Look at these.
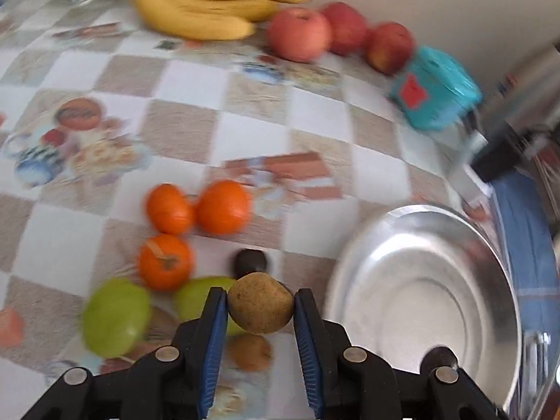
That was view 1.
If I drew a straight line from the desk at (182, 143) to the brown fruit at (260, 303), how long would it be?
About 17.4 cm apart.
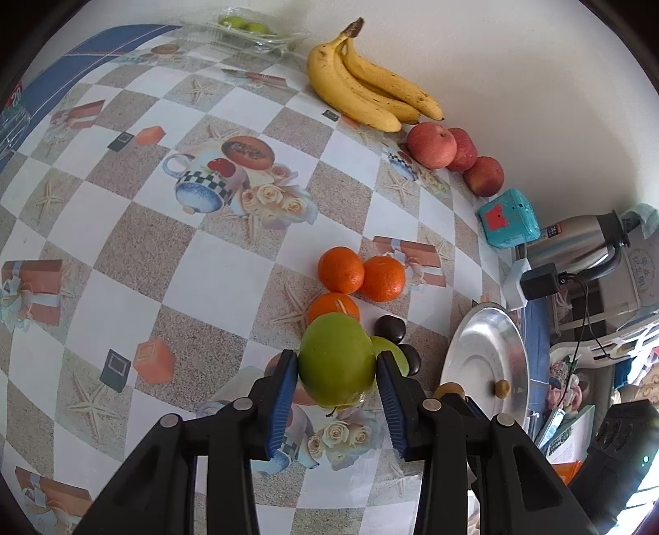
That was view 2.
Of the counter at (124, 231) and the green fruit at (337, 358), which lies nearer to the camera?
The green fruit is closest.
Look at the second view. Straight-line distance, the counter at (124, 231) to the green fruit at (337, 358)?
Estimated: 17.4 cm.
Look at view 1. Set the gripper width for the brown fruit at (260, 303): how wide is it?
I'd say 2.6 cm.
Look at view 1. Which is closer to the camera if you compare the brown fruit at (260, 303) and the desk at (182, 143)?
Going with the brown fruit.
